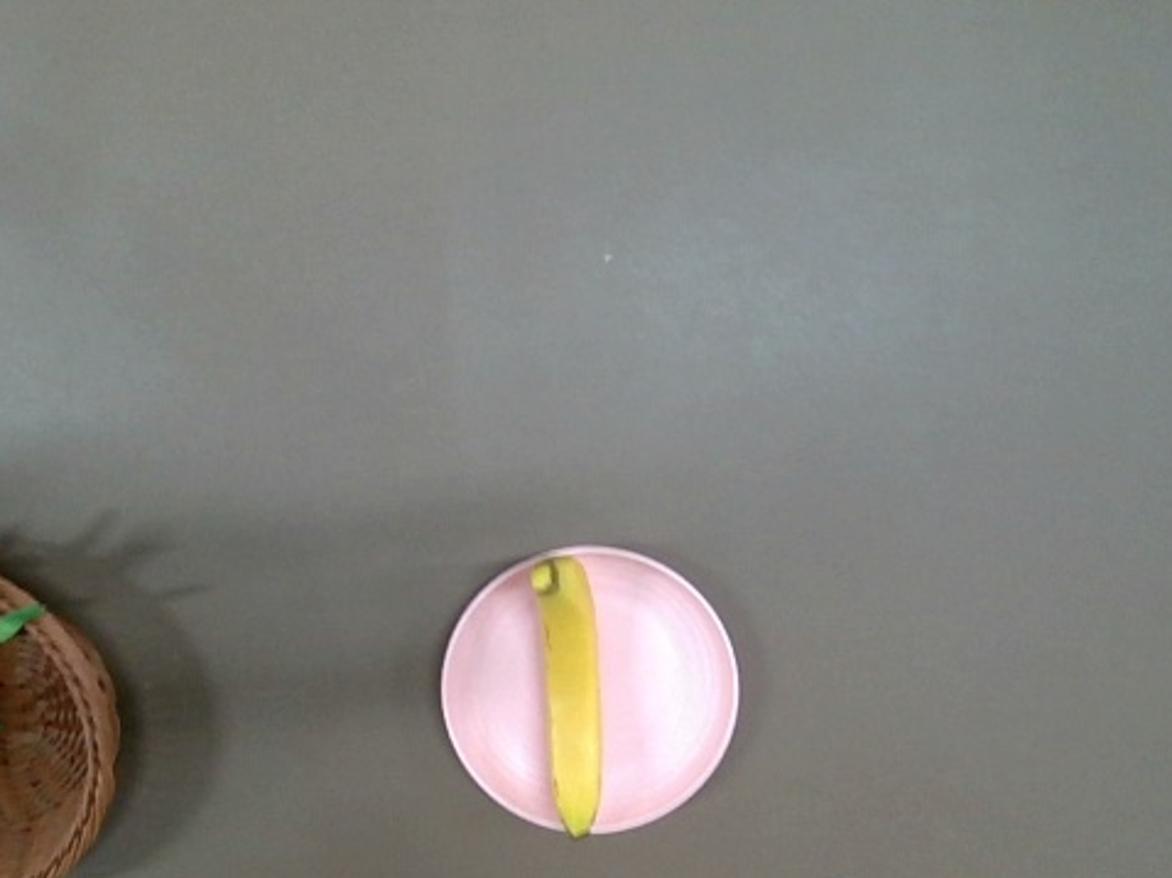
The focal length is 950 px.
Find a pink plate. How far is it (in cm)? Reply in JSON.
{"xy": [670, 673], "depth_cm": 64.5}
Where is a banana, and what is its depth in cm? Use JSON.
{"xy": [560, 582], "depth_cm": 57.0}
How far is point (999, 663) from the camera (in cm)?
65.1
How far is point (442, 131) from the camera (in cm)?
59.0
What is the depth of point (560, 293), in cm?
60.7
